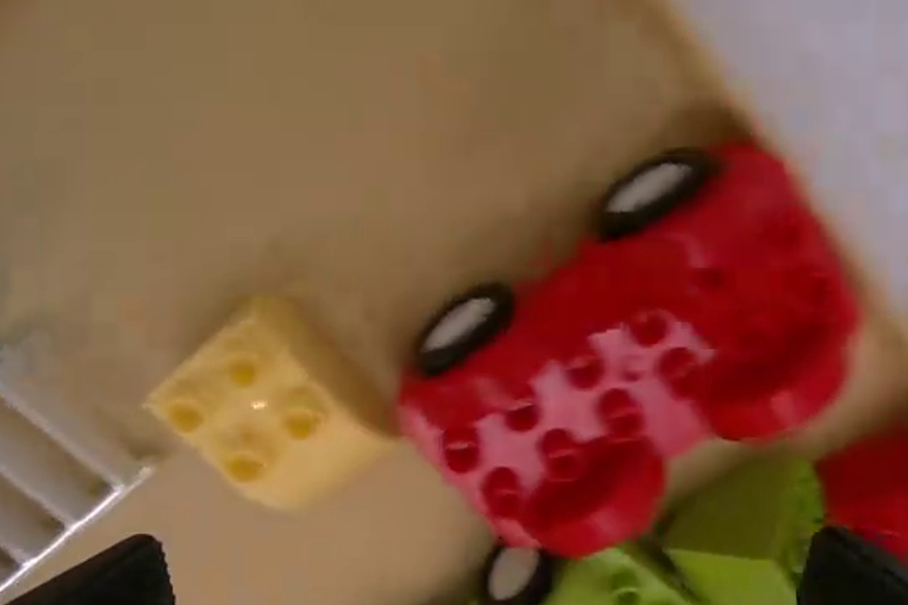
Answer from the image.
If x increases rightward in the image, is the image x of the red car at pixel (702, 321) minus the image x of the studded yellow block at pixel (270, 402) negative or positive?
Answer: Positive.
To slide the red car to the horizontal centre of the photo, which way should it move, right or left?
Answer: Left.
